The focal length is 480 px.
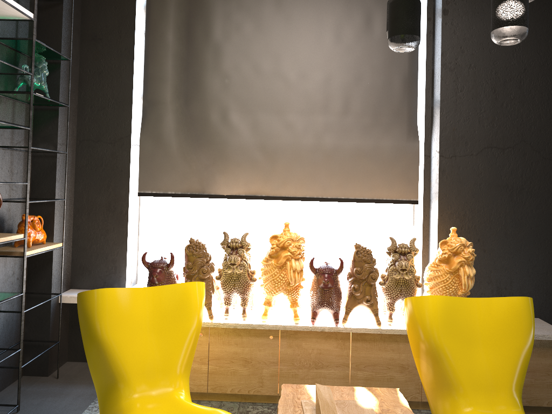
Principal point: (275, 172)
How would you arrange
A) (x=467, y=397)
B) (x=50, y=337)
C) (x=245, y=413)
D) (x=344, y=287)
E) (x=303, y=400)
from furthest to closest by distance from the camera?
(x=344, y=287) → (x=50, y=337) → (x=245, y=413) → (x=303, y=400) → (x=467, y=397)

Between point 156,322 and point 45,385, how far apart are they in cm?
146

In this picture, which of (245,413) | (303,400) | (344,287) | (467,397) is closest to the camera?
(467,397)

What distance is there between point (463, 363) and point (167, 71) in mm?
2848

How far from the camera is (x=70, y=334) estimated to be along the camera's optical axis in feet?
12.2

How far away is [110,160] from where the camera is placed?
3.74 metres

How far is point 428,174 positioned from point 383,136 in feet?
1.49

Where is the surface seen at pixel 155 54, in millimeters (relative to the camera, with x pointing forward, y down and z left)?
(3763, -933, 951)

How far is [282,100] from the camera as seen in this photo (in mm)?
3724

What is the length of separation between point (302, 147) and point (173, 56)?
1.25 metres

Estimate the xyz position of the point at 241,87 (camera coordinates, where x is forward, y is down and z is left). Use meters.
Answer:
(3.72, -0.66, 0.27)

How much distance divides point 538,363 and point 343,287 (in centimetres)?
146

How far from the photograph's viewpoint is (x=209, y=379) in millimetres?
3069

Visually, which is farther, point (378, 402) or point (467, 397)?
point (378, 402)

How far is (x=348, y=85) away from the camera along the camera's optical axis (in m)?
3.71

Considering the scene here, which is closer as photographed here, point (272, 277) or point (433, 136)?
point (272, 277)

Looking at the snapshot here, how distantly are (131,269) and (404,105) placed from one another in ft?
8.28

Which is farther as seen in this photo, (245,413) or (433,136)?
(433,136)

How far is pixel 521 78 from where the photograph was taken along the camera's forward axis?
3.45 m

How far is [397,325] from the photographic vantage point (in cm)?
309

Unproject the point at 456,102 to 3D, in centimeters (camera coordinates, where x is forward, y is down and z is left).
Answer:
(346, -51, -131)

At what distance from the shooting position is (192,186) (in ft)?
12.2

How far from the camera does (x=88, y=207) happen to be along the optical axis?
147 inches
